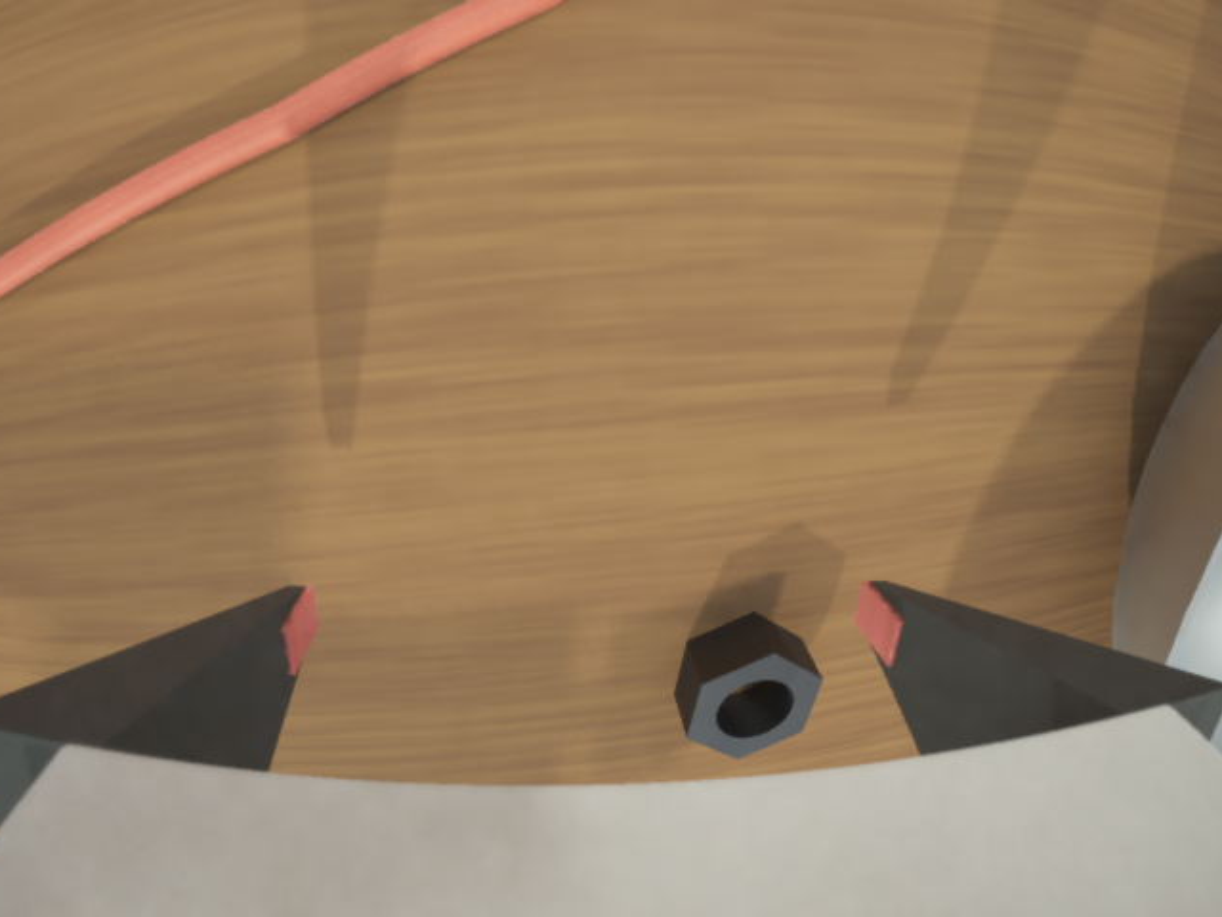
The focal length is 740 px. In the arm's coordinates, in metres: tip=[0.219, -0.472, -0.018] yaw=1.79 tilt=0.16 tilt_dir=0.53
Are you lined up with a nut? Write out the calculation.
Nut: at (751, 707)
Where the gripper would land: (583, 549)
Error right in the picture ≈ 0.037 m
Error up in the picture ≈ -0.039 m
Picture right, in the arm's axes = (cos(yaw), sin(yaw)) = (cos(1.79), sin(1.79)) = (-0.217, 0.976)
Picture up, in the arm's axes = (-sin(yaw), cos(yaw)) = (-0.976, -0.217)
Move = error right × picture right + error up × picture up = 0.037 × (-0.217, 0.976) + (-0.039) × (-0.976, -0.217) = (0.030, 0.045) m
Target = tip + move = (0.219, -0.472) + (0.030, 0.045) = (0.249, -0.427) m
Distance to move = √(0.030² + 0.045²) = 0.054 m
Lined up (within 0.02 m)? 0.054 ≥ 0.02, so no
